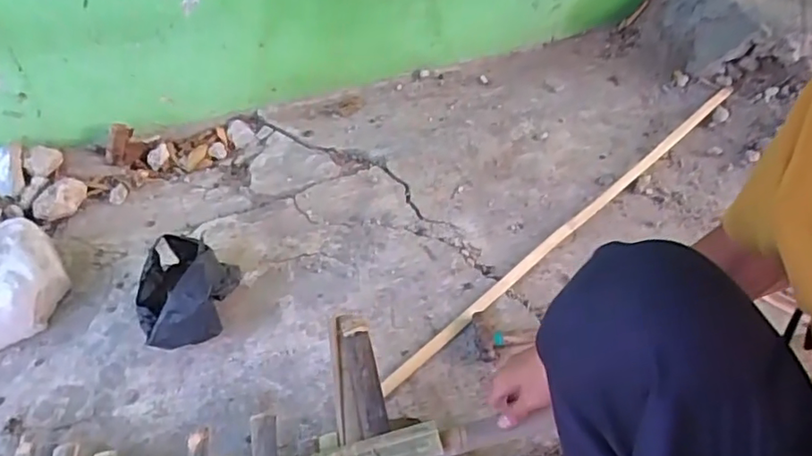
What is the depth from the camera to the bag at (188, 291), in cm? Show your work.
Edges: (172, 233), (172, 349)
True size across the view ≈ 18.5 cm
Size in the image = 349 - 233 = 116 px
Focal length ≈ 590 px
Distance from the camera = focal length * true size / size in the image = 590 * 18.5 / 116 = 94.1 cm
